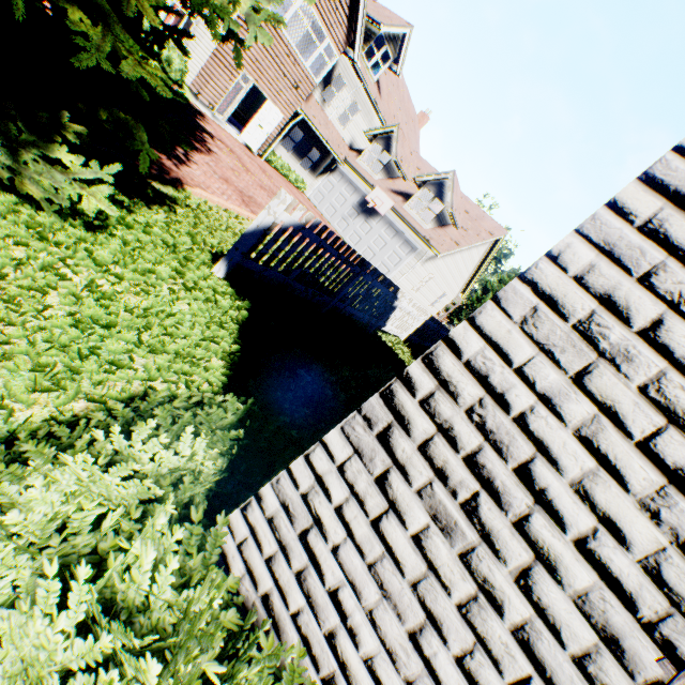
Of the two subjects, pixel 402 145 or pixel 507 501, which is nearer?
pixel 507 501

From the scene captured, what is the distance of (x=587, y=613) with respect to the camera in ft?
3.51

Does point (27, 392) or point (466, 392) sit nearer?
point (466, 392)

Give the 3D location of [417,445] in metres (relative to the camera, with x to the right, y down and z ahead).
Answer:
(0.30, 0.41, 1.35)

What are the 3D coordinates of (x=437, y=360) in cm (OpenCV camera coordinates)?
(38, 7, 136)

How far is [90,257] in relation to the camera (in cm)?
321

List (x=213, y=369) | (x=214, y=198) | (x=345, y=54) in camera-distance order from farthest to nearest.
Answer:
1. (x=345, y=54)
2. (x=214, y=198)
3. (x=213, y=369)

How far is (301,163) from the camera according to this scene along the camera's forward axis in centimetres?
2241

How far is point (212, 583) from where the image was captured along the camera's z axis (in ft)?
4.86

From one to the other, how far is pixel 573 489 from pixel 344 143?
2522 centimetres

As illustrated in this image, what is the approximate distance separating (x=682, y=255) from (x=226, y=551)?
220 cm

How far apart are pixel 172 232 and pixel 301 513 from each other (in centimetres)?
455

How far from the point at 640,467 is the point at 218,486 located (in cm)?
205

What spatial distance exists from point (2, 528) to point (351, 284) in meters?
5.79

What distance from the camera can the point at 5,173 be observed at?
9.96 ft

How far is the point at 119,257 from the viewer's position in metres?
3.49

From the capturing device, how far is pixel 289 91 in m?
16.9

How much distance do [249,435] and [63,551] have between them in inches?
43.3

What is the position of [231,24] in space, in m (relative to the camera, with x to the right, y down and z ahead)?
(-1.27, -3.64, 3.91)

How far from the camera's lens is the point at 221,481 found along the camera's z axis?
2129 mm

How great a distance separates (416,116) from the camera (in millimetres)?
31141

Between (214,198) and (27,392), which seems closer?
(27,392)

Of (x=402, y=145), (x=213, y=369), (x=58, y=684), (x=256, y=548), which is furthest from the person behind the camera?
(x=402, y=145)
